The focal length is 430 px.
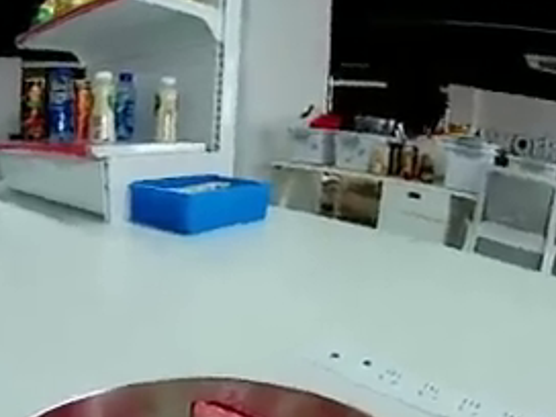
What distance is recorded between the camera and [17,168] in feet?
3.872

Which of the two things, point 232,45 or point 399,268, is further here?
point 232,45

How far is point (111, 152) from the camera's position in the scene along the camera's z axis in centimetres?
86.8

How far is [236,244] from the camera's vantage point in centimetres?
79.1

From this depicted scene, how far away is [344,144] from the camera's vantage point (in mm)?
2627

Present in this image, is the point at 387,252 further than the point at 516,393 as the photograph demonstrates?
Yes

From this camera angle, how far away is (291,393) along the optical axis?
0.673 feet

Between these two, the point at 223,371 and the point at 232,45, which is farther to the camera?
the point at 232,45

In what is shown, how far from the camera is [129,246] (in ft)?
2.391

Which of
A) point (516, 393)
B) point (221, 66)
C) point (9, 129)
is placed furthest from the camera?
point (9, 129)

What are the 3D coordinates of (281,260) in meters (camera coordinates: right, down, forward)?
(0.006, 0.086, 0.714)

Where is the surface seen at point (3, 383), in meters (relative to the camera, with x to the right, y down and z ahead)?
(-0.239, 0.148, 0.298)

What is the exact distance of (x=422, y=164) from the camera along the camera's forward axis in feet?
7.796

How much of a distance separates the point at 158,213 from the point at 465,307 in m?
0.605

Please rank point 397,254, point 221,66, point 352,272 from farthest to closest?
point 221,66 > point 397,254 > point 352,272

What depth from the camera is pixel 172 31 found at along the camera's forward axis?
42.52 inches

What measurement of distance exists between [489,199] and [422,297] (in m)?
1.677

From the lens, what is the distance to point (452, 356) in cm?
42.7

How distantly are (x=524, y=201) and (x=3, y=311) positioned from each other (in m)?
2.135

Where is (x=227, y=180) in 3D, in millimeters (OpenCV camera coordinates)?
(-125, -71, 1086)

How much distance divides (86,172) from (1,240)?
26.7 centimetres

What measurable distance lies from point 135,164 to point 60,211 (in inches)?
10.19

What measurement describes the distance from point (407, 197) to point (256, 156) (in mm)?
1117
